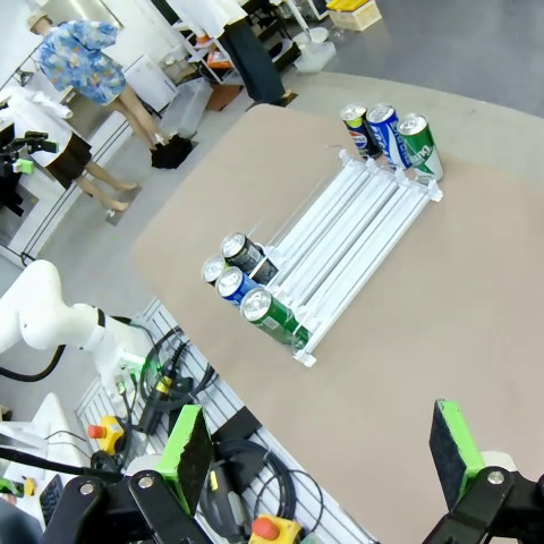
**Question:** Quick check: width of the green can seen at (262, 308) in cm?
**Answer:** 4.5

